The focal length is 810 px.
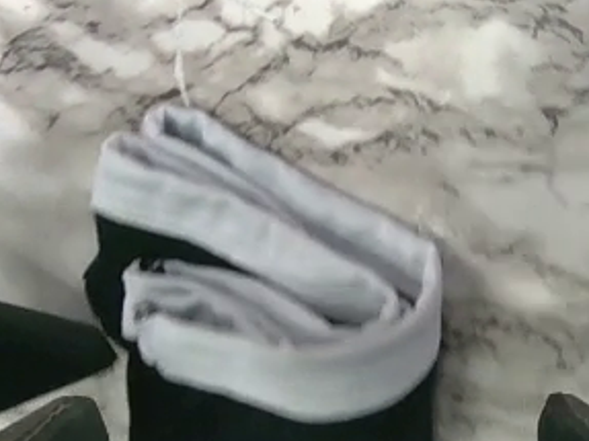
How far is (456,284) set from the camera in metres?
0.19

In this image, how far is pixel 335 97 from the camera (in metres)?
0.20

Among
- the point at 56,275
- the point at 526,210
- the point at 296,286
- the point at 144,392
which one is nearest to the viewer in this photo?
the point at 526,210

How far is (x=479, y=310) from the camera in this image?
0.19 meters

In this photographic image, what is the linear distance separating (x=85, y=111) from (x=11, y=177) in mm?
47

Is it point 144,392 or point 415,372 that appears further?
point 144,392

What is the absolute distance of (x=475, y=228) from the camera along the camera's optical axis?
0.603ft

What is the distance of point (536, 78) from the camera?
0.17m

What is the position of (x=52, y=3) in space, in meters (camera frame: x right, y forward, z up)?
(-0.069, 0.245, 0.062)

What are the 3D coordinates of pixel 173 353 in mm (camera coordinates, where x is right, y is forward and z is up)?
(-30, 199, -33)

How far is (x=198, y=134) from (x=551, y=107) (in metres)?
0.09

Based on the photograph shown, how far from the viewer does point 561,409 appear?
0.13m

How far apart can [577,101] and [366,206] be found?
57 mm

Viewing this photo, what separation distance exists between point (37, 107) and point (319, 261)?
11.6cm

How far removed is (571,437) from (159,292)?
119mm

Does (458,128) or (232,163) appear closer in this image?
(458,128)

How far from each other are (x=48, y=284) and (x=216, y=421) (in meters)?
0.09

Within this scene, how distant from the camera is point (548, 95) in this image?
167 mm

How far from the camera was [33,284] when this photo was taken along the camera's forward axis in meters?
0.29

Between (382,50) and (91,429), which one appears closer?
(91,429)

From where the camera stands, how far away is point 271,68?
206mm

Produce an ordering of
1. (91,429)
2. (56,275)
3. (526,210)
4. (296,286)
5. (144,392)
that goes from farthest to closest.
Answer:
(56,275), (144,392), (296,286), (526,210), (91,429)

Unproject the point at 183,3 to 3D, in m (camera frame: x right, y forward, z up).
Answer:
(-0.028, 0.217, 0.055)
